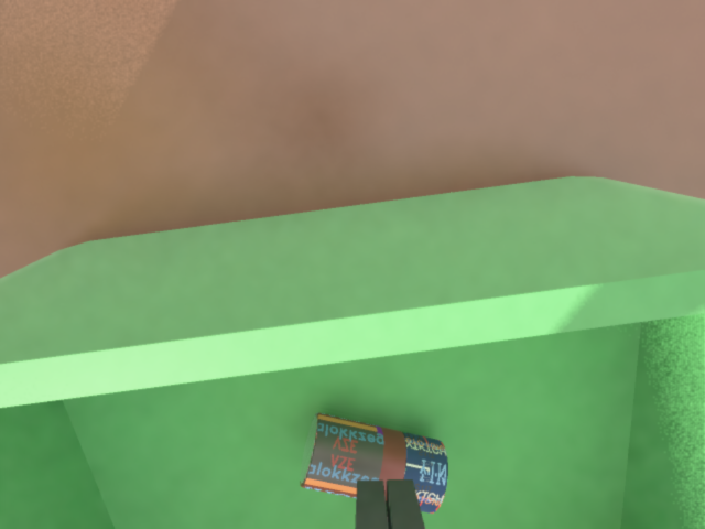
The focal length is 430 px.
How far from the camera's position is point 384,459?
0.498ft

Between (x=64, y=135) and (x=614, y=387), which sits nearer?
(x=64, y=135)

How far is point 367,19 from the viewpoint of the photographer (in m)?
0.131

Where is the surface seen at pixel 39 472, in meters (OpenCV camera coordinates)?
(-0.107, 0.071, 0.148)

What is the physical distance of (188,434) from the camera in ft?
0.560

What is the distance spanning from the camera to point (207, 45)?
13.2 cm

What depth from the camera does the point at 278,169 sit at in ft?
0.474

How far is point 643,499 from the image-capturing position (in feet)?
0.579

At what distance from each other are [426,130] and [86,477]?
7.30 inches

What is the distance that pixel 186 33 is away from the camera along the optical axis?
130 millimetres

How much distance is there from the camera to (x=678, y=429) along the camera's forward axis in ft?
0.496

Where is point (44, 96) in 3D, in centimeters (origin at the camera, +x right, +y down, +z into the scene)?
(-9.6, -5.2, 13.4)

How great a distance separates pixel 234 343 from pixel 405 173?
9.8 centimetres

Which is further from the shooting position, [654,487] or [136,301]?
[654,487]

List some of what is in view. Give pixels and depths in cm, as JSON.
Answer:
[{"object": "battery", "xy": [371, 457], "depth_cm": 15.1}]

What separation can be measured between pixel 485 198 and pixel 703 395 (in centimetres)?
9.5

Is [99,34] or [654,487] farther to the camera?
[654,487]

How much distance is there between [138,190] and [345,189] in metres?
0.070
